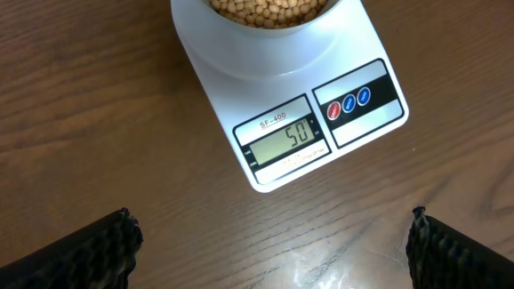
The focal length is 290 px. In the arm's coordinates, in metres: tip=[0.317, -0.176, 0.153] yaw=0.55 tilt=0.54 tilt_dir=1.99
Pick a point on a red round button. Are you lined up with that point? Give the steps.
Red round button: pixel (333, 109)
Going straight down, the gripper lands at: (261, 184)
Gap right in the picture ~ 0.061 m
Gap up in the picture ~ 0.063 m
Picture right, in the arm's axes = (cos(yaw), sin(yaw)) = (cos(0.55), sin(0.55)) = (0.853, 0.523)
Picture up, in the arm's axes = (-sin(yaw), cos(yaw)) = (-0.523, 0.853)
Move = gap right * picture right + gap up * picture up = 0.061 * (0.853, 0.523) + 0.063 * (-0.523, 0.853) = (0.019, 0.086) m
New position = tip + move = (0.317, -0.176) + (0.019, 0.086) = (0.336, -0.090) m
Distance to move = sqrt(0.019**2 + 0.086**2) = 0.088 m
Lined up (within 0.02 m)? 0.088 >= 0.02, so no
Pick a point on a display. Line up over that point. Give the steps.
Display: pixel (293, 136)
Going straight down, the gripper lands at: (261, 184)
Gap right in the picture ~ 0.026 m
Gap up in the picture ~ 0.040 m
Picture right, in the arm's axes = (cos(yaw), sin(yaw)) = (cos(0.55), sin(0.55)) = (0.853, 0.523)
Picture up, in the arm's axes = (-sin(yaw), cos(yaw)) = (-0.523, 0.853)
Move = gap right * picture right + gap up * picture up = 0.026 * (0.853, 0.523) + 0.040 * (-0.523, 0.853) = (0.001, 0.048) m
New position = tip + move = (0.317, -0.176) + (0.001, 0.048) = (0.318, -0.128) m
Distance to move = sqrt(0.001**2 + 0.048**2) = 0.048 m
Lined up before moving (within 0.02 m)? 0.048 >= 0.02, so no
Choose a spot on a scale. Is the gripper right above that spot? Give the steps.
Scale: pixel (302, 88)
Going straight down, the gripper lands at: (261, 184)
Gap right in the picture ~ 0.033 m
Gap up in the picture ~ 0.079 m
Picture right, in the arm's axes = (cos(yaw), sin(yaw)) = (cos(0.55), sin(0.55)) = (0.853, 0.523)
Picture up, in the arm's axes = (-sin(yaw), cos(yaw)) = (-0.523, 0.853)
Move = gap right * picture right + gap up * picture up = 0.033 * (0.853, 0.523) + 0.079 * (-0.523, 0.853) = (-0.013, 0.085) m
New position = tip + move = (0.317, -0.176) + (-0.013, 0.085) = (0.304, -0.091) m
Distance to move = sqrt((-0.013)**2 + 0.085**2) = 0.086 m
Lined up (within 0.02 m)? 0.086 >= 0.02, so no
